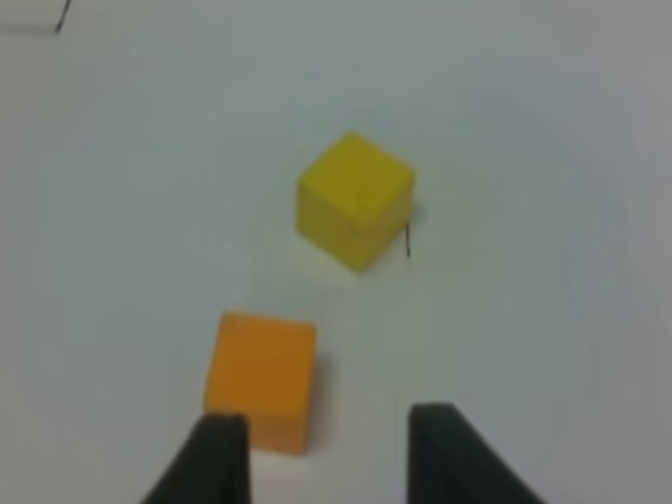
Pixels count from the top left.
the orange cube located at (259,379) distance from the yellow cube located at (353,199) (metres): 0.097
true width of the orange cube located at (259,379) (metres): 0.041
the yellow cube located at (353,199) width estimate (metres): 0.054
